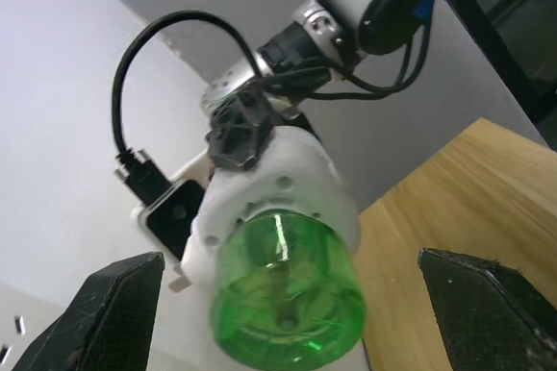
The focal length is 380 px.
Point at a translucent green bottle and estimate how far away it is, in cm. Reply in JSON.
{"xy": [290, 307], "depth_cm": 11.0}
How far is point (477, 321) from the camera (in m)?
0.077
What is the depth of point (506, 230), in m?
0.423
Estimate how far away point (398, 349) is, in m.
0.435
